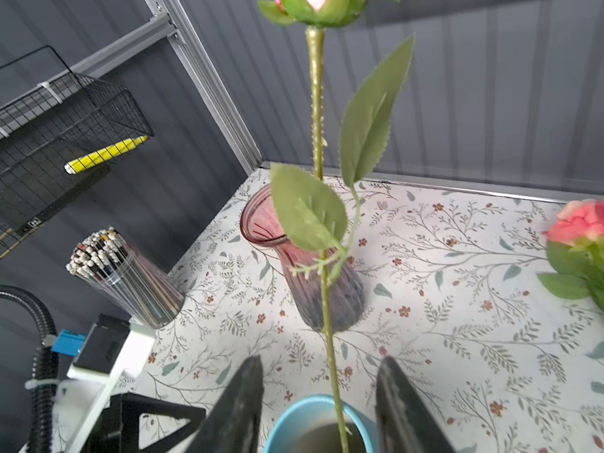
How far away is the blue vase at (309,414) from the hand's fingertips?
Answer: 14.7 centimeters
